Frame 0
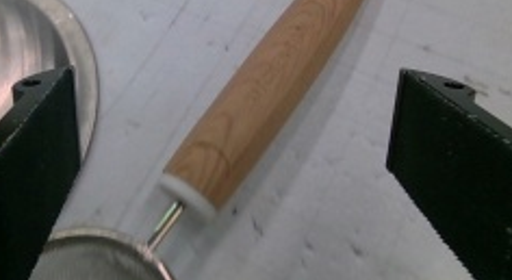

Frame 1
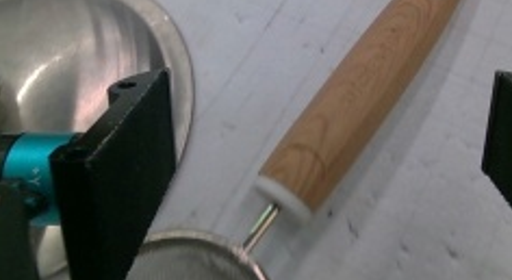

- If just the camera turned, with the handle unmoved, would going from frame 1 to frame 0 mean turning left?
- No
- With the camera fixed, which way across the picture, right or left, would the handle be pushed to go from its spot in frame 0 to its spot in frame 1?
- Right
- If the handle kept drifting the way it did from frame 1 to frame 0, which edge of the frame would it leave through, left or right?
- Left
